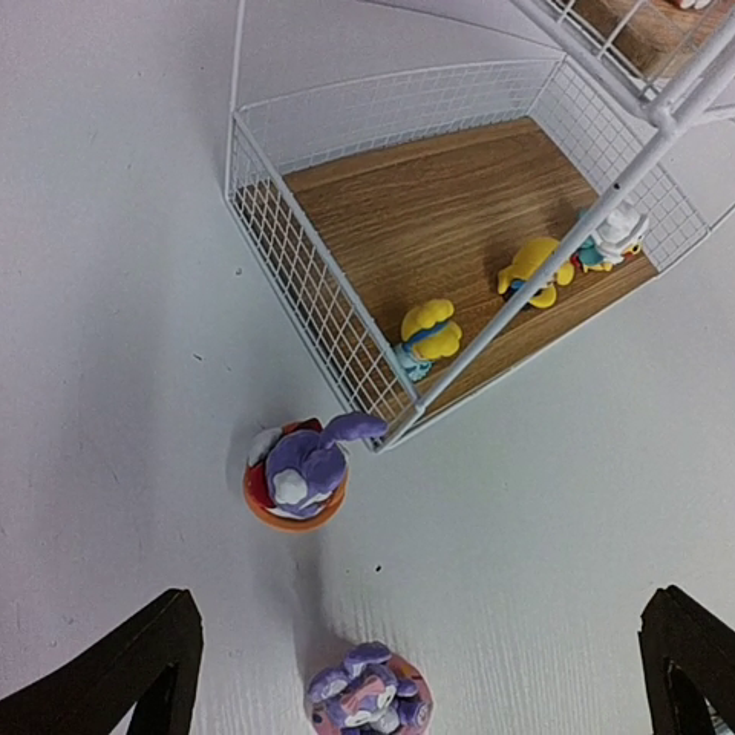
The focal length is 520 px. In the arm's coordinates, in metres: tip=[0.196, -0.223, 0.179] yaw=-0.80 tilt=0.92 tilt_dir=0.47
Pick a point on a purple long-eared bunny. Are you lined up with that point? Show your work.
Purple long-eared bunny: at (307, 463)
Where the gripper would land if it went straight down: (296, 594)
Offset right in the picture ≈ -0.010 m (measured in the arm's xy plane; from this camera angle, the point appears right of the landing spot)
Offset up in the picture ≈ 0.054 m
Picture right, in the arm's axes = (cos(yaw), sin(yaw)) = (cos(-0.80), sin(-0.80)) = (0.697, -0.717)
Picture up, in the arm's axes = (-sin(yaw), cos(yaw)) = (0.717, 0.697)
Move = offset right × picture right + offset up × picture up = -0.010 × (0.697, -0.717) + 0.054 × (0.717, 0.697) = (0.032, 0.045) m
Target = tip + move = (0.196, -0.223) + (0.032, 0.045) = (0.228, -0.178) m
Distance to move = √(0.032² + 0.045²) = 0.055 m
Lined up (within 0.02 m)? 0.055 ≥ 0.02, so no
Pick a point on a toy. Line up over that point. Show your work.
Toy: at (429, 333)
Where the gripper would land if it went straight down: (296, 594)
Offset right in the picture ≈ 0.050 m
Offset up in the picture ≈ 0.132 m
Picture right, in the arm's axes = (cos(yaw), sin(yaw)) = (cos(-0.80), sin(-0.80)) = (0.697, -0.717)
Picture up, in the arm's axes = (-sin(yaw), cos(yaw)) = (0.717, 0.697)
Move = offset right × picture right + offset up × picture up = 0.050 × (0.697, -0.717) + 0.132 × (0.717, 0.697) = (0.129, 0.056) m
Target = tip + move = (0.196, -0.223) + (0.129, 0.056) = (0.325, -0.167) m
Distance to move = √(0.129² + 0.056²) = 0.141 m
Lined up to begin with (within 0.02 m)? 0.141 ≥ 0.02, so no
